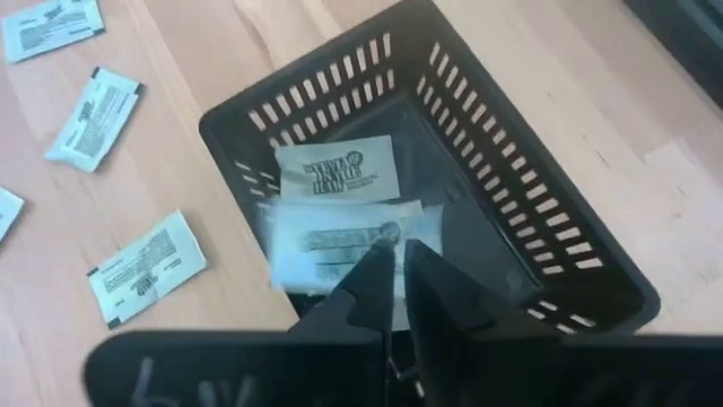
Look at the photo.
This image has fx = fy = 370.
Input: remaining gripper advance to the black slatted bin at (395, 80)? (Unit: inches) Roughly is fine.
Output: ~4 inches.
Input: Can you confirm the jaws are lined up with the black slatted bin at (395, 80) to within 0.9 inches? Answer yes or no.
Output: No.
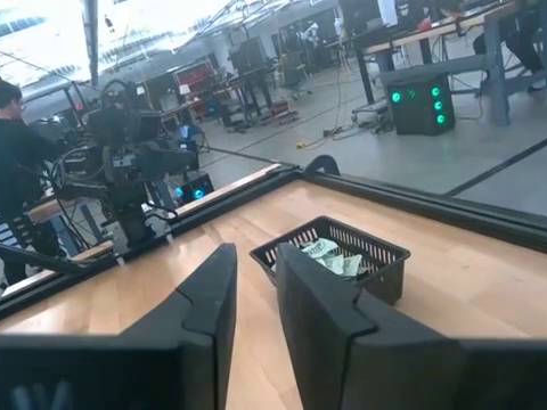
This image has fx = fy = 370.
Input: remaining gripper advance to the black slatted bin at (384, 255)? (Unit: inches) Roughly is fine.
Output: ~9 inches.
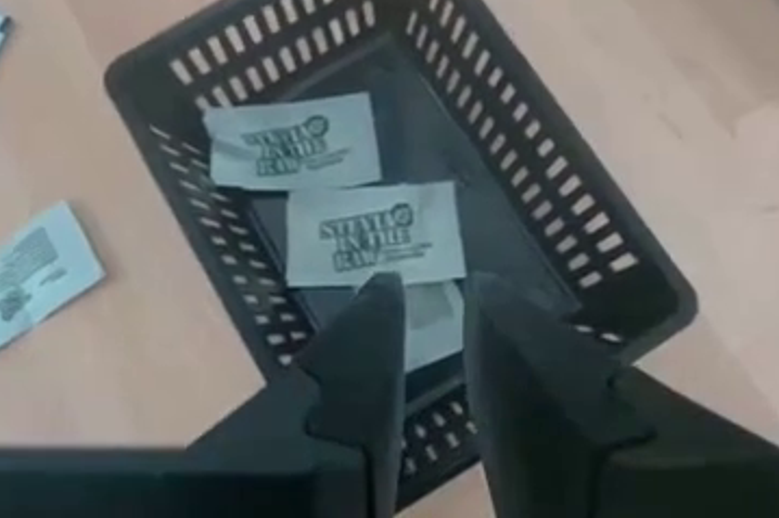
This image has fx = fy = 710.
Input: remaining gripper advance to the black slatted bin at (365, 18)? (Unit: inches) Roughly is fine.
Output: ~7 inches.
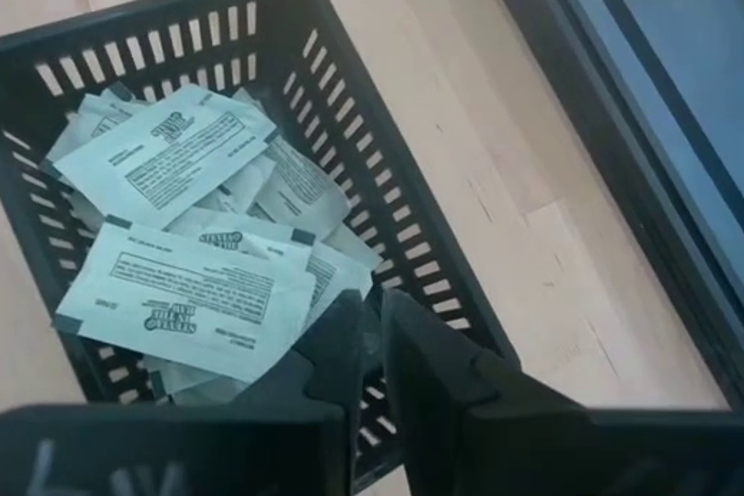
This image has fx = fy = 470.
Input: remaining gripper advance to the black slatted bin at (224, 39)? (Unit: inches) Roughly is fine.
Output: ~3 inches.
